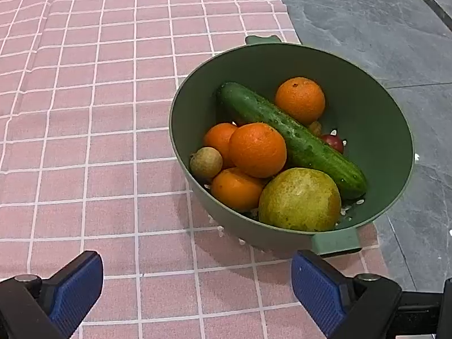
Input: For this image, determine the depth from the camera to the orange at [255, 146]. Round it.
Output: 0.35 meters
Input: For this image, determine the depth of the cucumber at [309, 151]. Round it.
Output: 0.37 meters
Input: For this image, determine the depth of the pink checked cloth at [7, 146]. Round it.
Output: 0.44 meters
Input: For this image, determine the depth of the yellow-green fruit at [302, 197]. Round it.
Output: 0.32 meters
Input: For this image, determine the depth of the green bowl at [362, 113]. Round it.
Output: 0.40 meters
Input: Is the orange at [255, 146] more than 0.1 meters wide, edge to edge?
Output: Nope
